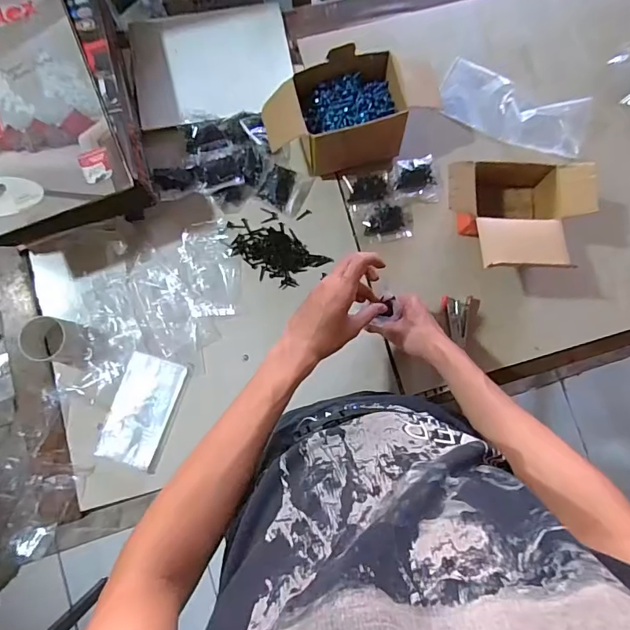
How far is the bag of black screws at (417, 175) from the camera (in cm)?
68.3
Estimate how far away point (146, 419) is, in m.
0.617
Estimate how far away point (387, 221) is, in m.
0.651
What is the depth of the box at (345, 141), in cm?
65.3
